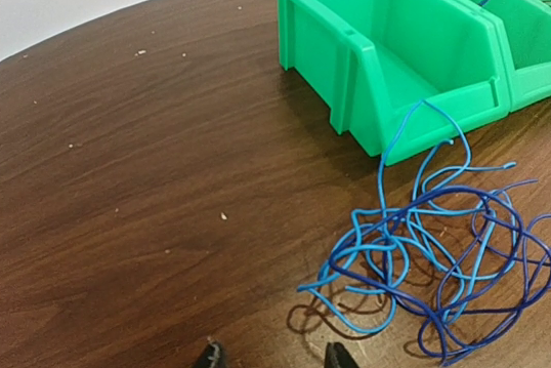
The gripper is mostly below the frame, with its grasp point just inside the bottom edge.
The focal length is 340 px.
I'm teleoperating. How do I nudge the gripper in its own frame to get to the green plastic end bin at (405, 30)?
118 mm to the right / 96 mm up / 247 mm forward

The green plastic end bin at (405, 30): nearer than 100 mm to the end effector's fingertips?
no

